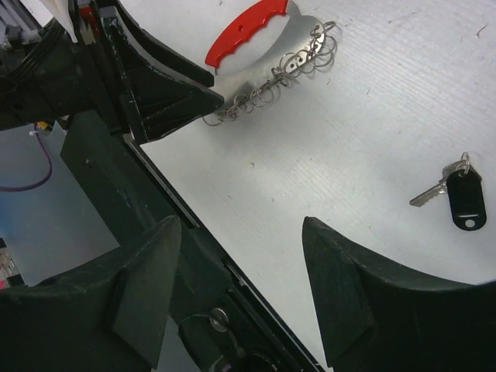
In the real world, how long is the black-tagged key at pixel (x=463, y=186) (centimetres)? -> 4.7
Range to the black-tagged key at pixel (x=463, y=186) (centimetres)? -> 23.3
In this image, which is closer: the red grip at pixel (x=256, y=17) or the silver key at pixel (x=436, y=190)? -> silver key
